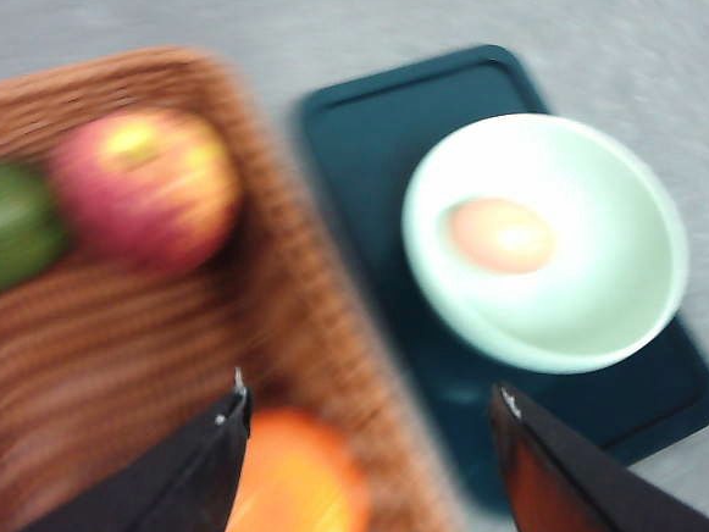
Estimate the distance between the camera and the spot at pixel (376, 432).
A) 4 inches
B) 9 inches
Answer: B
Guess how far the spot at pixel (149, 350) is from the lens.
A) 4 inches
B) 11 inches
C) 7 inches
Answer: B
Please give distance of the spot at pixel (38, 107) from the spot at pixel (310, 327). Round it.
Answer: 7 inches.
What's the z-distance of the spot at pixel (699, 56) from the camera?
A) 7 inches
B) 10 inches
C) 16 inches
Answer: C
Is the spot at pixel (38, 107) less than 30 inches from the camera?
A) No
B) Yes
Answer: B
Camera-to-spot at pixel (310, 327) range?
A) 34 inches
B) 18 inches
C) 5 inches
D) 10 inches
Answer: D
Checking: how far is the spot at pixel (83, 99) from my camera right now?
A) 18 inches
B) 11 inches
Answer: B
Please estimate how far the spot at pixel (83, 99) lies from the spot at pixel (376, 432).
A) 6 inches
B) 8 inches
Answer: B
